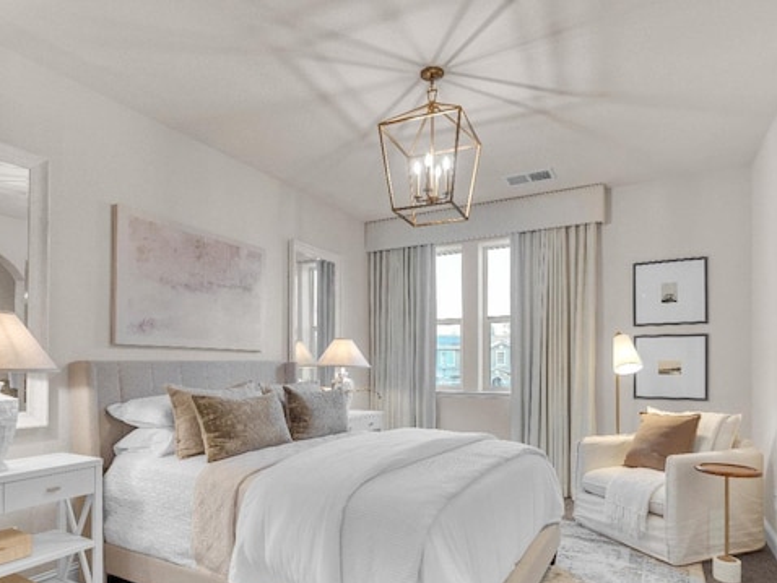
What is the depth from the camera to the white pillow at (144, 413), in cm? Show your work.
Opposite edges: (106, 411), (172, 408)
Actual size parallel to the image plane ≈ 35.9 cm
Size in pixels = sqrt((172 - 106)^2 + (411 - 408)^2) = 66 px
Focal length ≈ 530 px
Distance = focal length * actual size / size in pixels = 530 * 35.9 / 66 = 288.3 cm
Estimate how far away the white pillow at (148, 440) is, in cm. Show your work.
Opposite edges: (113, 446), (174, 446)
Actual size parallel to the image plane ≈ 32.6 cm
Size in pixels = 174 - 113 = 61 px
Distance = focal length * actual size / size in pixels = 530 * 32.6 / 61 = 283.2 cm
